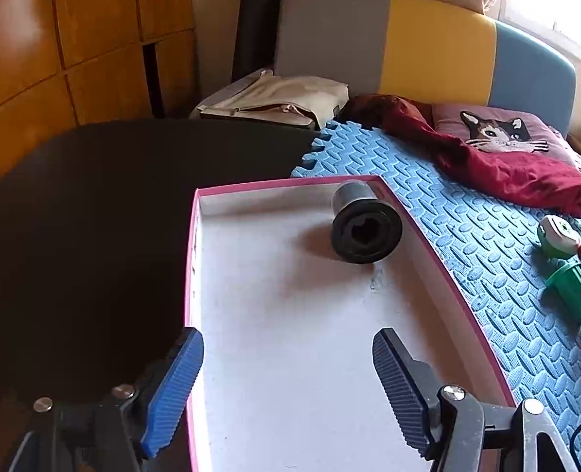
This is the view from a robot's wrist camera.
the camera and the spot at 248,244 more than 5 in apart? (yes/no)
Yes.
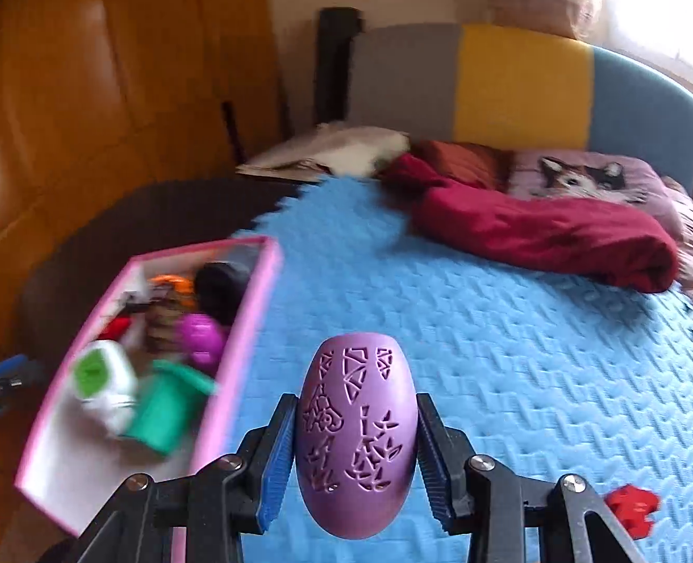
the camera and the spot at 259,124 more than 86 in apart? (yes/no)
No.
